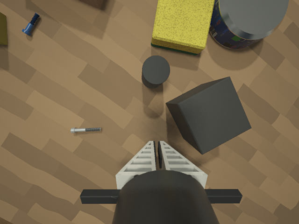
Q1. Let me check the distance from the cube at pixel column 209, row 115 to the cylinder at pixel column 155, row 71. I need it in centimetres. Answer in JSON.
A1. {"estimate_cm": 7.0}

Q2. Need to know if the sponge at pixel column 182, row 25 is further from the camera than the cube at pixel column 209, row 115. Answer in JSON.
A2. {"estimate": true}

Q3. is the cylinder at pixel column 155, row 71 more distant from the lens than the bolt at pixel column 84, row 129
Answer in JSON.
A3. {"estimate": false}

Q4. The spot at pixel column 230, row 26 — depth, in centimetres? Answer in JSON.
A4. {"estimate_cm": 14.3}

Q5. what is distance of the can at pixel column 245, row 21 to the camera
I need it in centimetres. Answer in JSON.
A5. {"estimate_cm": 14.1}

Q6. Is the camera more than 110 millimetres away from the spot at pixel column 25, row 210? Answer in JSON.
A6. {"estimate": true}

